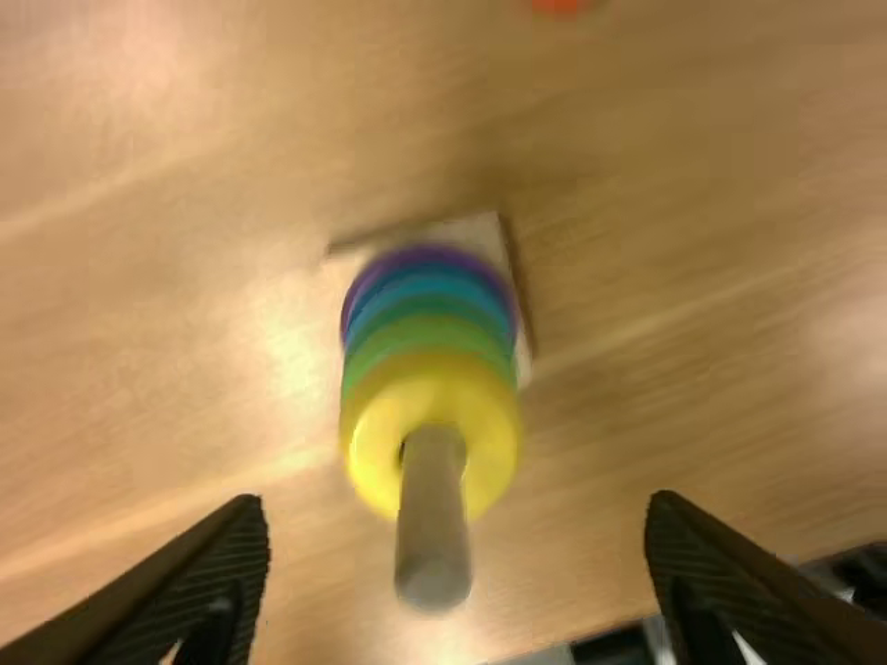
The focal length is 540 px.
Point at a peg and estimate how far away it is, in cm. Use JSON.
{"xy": [433, 534], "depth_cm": 9.9}
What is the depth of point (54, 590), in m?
0.31
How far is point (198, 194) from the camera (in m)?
0.25
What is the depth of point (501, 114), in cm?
24.5
